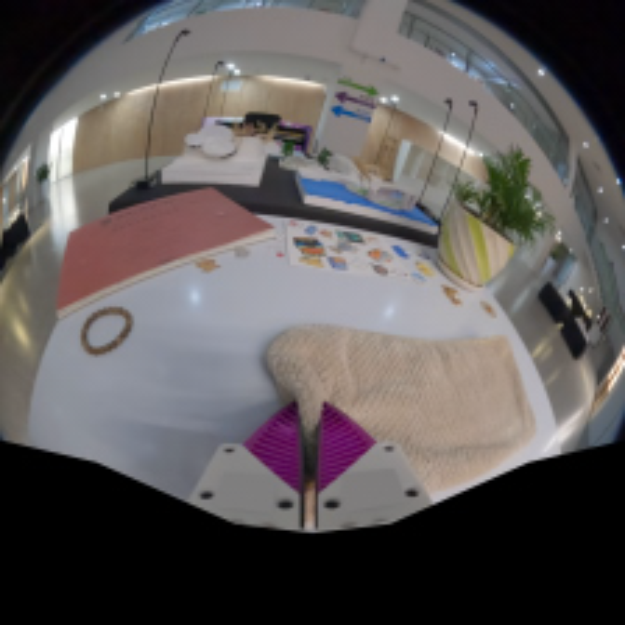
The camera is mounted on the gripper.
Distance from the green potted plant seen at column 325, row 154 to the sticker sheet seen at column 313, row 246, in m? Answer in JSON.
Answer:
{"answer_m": 1.213}
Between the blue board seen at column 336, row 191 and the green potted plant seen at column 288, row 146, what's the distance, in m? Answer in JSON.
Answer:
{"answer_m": 0.525}
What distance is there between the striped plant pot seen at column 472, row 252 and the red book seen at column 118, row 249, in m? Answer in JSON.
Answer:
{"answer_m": 0.616}
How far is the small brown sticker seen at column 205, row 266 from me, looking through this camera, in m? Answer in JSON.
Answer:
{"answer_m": 0.306}
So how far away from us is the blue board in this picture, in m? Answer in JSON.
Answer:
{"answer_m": 0.685}
